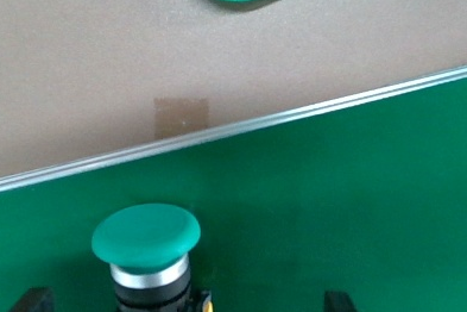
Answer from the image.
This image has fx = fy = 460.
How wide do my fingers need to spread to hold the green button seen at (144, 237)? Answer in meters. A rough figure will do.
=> 0.04m or so.
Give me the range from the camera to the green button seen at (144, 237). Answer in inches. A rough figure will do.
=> It's 7in away.
